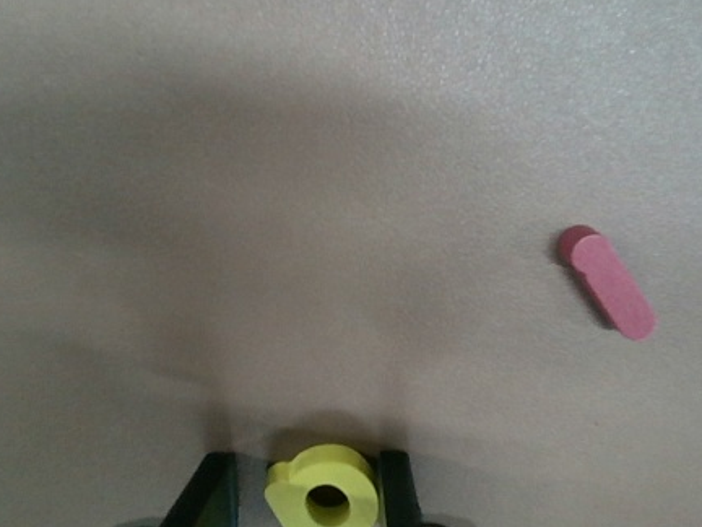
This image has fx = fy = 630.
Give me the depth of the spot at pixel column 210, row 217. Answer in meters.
0.136 m
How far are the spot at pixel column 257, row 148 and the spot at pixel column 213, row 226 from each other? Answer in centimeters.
2.0 cm
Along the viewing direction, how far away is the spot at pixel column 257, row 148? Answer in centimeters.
13.2 cm
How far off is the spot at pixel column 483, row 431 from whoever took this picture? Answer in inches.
6.1 in
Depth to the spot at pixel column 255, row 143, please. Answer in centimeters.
13.2 cm
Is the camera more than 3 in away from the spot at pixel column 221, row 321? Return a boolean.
true
